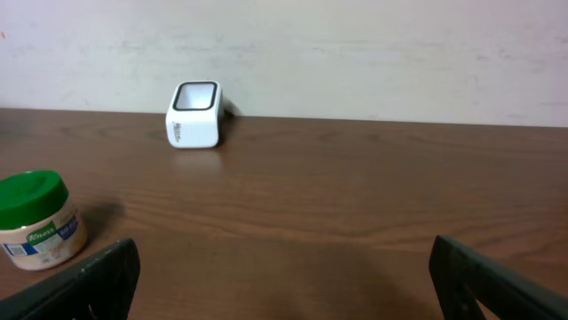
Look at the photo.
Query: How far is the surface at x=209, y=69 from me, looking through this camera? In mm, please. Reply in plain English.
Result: From the lens, the surface at x=209, y=69 is about 584 mm away.
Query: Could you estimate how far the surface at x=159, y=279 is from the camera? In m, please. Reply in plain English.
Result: Measured from the camera, the surface at x=159, y=279 is 0.28 m away.
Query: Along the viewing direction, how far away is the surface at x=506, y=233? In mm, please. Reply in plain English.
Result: The estimated depth of the surface at x=506, y=233 from the camera is 326 mm.
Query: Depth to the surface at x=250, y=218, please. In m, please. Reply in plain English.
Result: From the lens, the surface at x=250, y=218 is about 0.36 m away.
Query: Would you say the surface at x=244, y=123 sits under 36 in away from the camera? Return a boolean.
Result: True
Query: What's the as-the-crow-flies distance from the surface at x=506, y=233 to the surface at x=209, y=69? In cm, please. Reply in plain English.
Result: Between the surface at x=506, y=233 and the surface at x=209, y=69, the distance is 55 cm.
